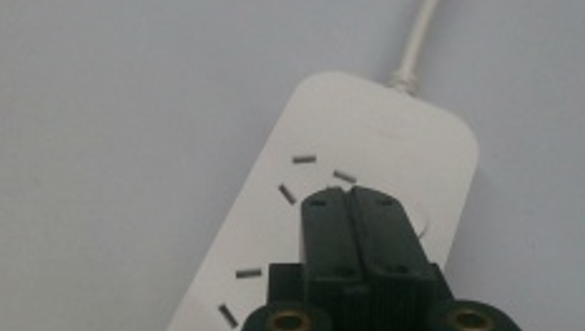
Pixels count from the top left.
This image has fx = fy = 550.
<question>Please tell me the depth of the point at 495,11 as seen from the camera.</question>
<answer>0.258 m</answer>
<question>Find the distance between the can at 380,133 and the camera. (Use can't see it if it's out of view.)</question>
<answer>can't see it</answer>
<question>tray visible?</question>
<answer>no</answer>
<question>what is distance of the point at 282,131 to the camera</question>
<answer>0.182 m</answer>
<question>What is the distance between the point at 76,194 and the power strip at 347,166, measured point to point? (Use can't see it if it's out of view.)</question>
<answer>0.101 m</answer>
